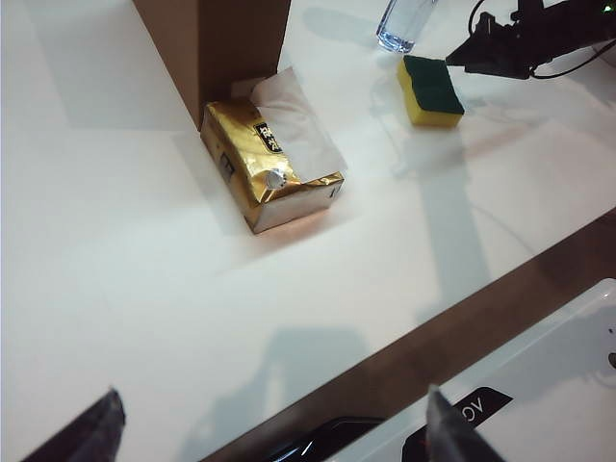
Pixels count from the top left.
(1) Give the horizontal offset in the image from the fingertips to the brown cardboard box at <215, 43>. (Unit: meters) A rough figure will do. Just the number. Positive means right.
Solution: -0.09
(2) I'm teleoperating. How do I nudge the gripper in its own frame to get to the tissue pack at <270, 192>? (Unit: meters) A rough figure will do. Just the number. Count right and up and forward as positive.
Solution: -0.04, -0.09, 0.32
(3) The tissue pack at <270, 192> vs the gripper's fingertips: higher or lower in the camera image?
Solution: higher
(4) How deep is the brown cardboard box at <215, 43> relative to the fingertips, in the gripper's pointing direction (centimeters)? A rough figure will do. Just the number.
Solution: 38
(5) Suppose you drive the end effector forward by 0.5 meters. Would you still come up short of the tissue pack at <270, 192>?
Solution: no
